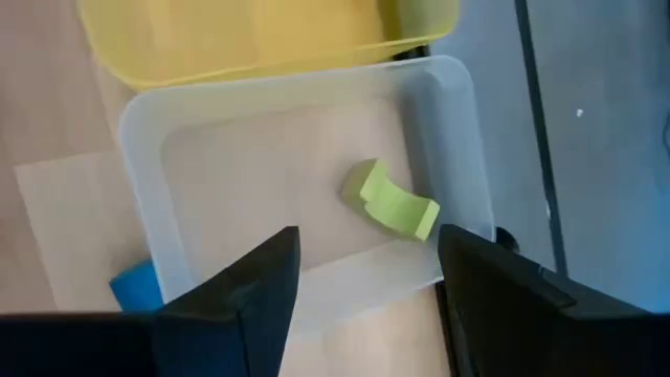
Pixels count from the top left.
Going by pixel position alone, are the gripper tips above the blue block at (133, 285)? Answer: Yes
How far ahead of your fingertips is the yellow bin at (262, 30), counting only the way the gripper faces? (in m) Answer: 0.146 m
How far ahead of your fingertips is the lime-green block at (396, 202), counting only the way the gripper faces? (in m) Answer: 0.126 m
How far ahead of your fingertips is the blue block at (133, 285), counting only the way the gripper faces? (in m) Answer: 0.051 m
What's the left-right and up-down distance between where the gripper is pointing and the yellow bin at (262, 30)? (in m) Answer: Left: 0.058 m, up: 0.074 m
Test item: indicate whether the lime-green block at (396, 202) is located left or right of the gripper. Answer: Right
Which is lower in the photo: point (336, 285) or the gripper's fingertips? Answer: Point (336, 285)
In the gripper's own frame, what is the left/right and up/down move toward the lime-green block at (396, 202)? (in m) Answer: Right: 0.032 m, down: 0.038 m
